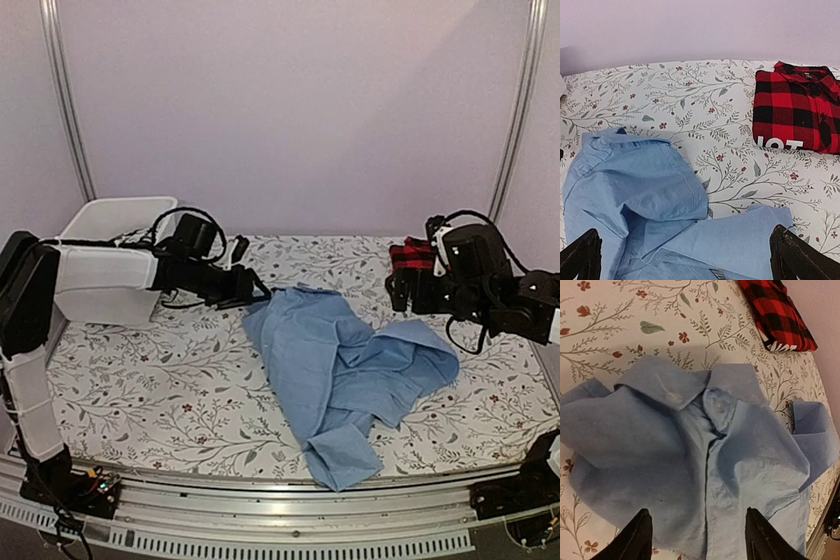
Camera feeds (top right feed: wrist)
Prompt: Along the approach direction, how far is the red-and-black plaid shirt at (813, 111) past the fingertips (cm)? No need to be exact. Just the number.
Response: 24

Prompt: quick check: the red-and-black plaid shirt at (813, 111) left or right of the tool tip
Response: right

